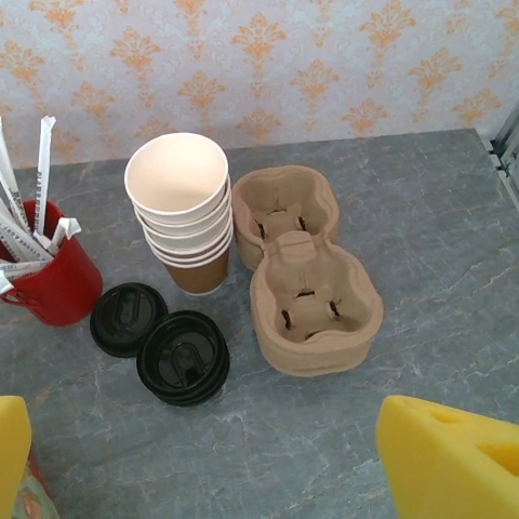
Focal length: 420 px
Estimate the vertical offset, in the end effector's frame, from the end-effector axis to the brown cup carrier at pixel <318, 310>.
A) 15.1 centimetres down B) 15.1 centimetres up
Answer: A
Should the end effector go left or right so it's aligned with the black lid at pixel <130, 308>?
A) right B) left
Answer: B
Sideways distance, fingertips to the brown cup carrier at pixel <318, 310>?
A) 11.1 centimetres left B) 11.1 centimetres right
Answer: B
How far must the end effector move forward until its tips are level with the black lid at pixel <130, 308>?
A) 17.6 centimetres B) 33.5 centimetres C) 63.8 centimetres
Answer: B
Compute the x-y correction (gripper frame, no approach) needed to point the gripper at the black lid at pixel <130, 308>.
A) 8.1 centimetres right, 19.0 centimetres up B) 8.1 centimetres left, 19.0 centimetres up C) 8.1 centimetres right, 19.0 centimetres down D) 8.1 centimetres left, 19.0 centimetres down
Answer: D
